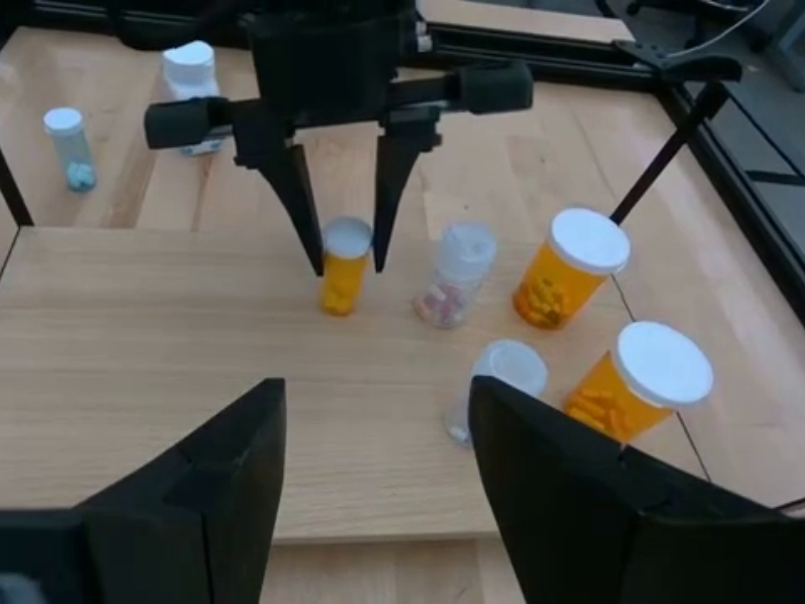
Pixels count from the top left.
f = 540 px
To help someone find the white cap at x=587, y=240, should I tell them to look right of the pale blue bottle at x=62, y=119 in the image?
yes
If the pale blue bottle at x=62, y=119 tows the white cap at x=587, y=240 behind it, which way is the pair heading in the image, left or right?
left
Printing this photo line by line beginning at the top, would the pale blue bottle at x=62, y=119 start printing earlier than the white cap at x=587, y=240?
yes
